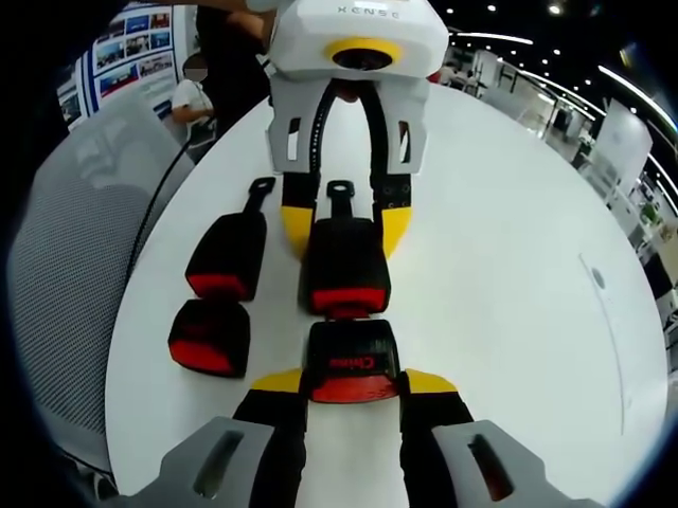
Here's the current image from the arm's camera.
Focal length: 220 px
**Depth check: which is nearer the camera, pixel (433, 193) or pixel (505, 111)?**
pixel (433, 193)

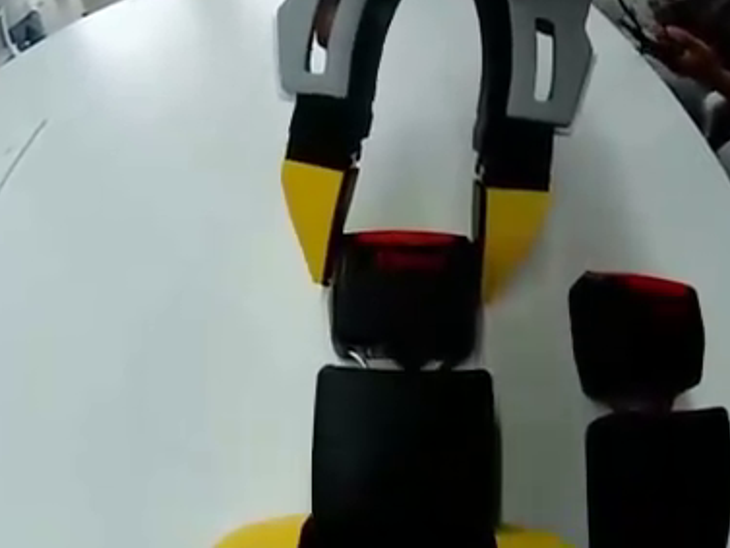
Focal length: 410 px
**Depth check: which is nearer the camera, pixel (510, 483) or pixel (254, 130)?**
pixel (510, 483)

